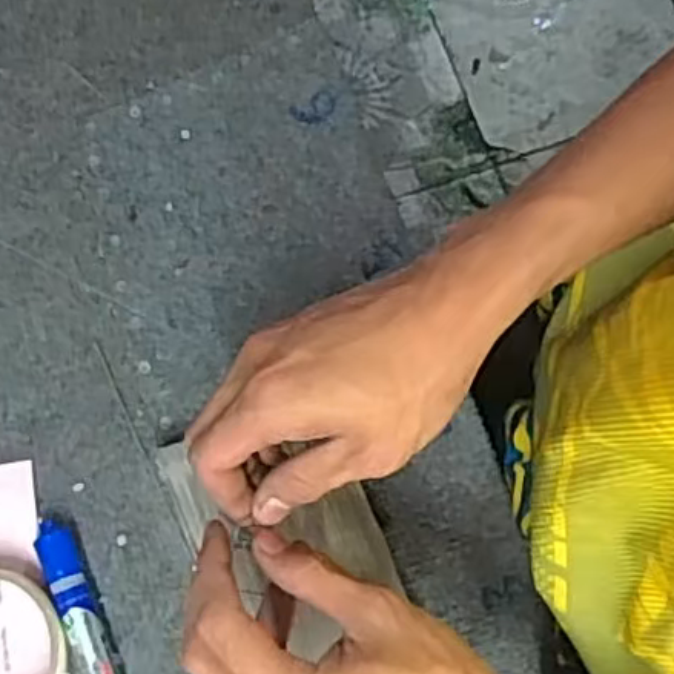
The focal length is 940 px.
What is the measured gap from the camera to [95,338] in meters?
0.525

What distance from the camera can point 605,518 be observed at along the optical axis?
380 mm

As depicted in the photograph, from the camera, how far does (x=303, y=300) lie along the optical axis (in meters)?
0.539

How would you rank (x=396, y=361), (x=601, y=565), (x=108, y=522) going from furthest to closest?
(x=108, y=522), (x=601, y=565), (x=396, y=361)

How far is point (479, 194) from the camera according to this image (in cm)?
157.1

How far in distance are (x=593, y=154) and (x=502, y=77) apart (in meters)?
1.348

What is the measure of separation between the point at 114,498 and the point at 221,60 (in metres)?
0.271

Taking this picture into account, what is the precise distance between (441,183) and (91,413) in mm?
1161

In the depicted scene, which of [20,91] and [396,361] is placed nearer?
[396,361]

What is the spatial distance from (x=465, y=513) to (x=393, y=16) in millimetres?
1303

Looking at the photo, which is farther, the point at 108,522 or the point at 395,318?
the point at 108,522

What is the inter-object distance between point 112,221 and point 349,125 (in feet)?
0.500

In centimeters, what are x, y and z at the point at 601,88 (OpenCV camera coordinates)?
(44.6, -42.0, 163.1)

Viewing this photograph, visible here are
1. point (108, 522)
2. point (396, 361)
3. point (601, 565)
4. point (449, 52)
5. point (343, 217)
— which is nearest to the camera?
point (396, 361)

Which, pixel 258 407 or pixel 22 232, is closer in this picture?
pixel 258 407

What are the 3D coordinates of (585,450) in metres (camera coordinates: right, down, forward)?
(0.096, 0.044, 0.368)

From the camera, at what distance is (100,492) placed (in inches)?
19.88

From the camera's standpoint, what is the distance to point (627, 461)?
35.4 centimetres

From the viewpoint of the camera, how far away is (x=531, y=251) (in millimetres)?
365

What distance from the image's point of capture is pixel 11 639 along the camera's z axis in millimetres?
479

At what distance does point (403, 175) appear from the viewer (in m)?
1.591

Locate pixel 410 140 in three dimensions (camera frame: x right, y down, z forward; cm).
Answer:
(12.4, -33.2, 161.0)

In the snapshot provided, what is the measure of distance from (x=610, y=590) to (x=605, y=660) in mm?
39
